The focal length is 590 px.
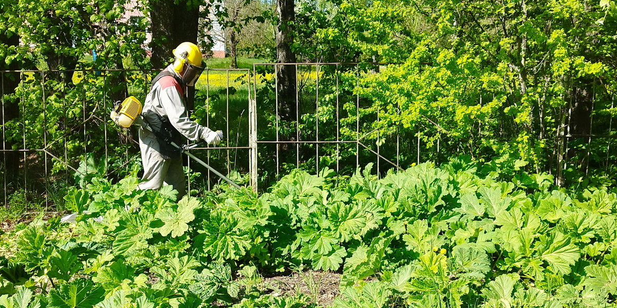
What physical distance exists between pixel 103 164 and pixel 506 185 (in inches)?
147

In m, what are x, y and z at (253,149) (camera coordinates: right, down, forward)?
(-0.63, -0.05, 6.81)

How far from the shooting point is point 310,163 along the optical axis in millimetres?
7982

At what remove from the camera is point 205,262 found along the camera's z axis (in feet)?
14.0

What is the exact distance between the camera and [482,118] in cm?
603

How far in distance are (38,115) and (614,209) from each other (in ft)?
21.2

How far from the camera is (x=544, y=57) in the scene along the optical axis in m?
6.06

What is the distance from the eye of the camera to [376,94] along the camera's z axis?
21.8 ft

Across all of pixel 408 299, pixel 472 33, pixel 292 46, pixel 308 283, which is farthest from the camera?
pixel 292 46

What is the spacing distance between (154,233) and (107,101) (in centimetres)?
347

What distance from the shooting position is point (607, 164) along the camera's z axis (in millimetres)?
6949

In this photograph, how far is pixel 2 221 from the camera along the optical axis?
6.91 meters

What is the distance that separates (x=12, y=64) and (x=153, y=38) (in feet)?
6.29

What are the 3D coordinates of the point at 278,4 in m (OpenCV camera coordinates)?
(-0.42, -2.09, 8.28)

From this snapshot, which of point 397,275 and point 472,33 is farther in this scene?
point 472,33

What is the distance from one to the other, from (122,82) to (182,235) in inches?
141

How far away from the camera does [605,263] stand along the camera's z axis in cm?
390

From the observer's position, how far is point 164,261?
13.7ft

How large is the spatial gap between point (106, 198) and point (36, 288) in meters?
0.81

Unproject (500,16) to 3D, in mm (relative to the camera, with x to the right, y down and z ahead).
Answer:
(1988, -1424, 6137)

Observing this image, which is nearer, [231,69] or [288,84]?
[231,69]

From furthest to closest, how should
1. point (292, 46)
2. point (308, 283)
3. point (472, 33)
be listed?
point (292, 46)
point (472, 33)
point (308, 283)

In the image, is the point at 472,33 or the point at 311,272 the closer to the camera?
the point at 311,272
